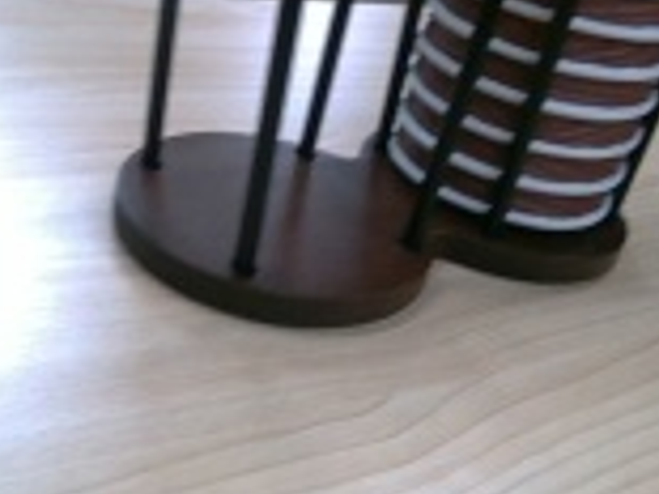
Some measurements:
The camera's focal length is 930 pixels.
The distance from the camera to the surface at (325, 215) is 311mm.
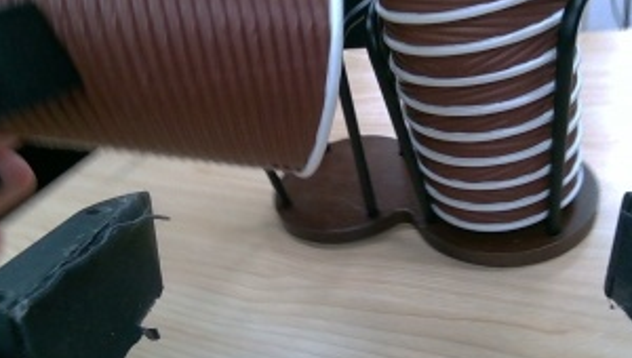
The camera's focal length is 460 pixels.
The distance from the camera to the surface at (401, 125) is 227mm.
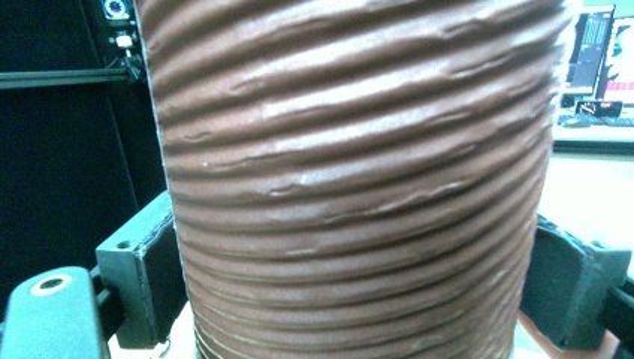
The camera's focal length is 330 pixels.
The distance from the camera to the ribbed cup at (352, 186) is 46mm.
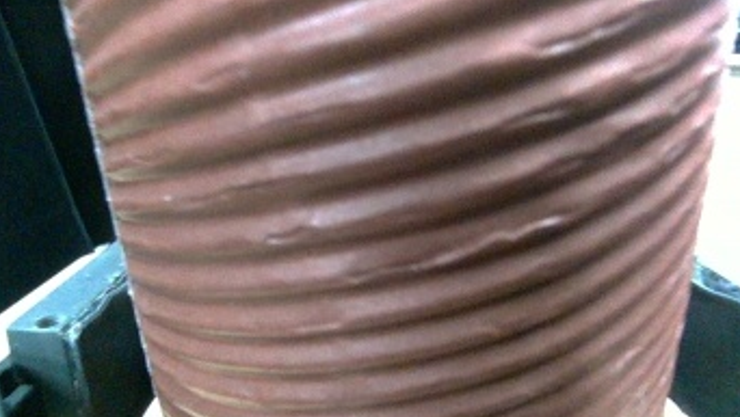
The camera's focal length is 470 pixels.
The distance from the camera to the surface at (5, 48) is 982mm.
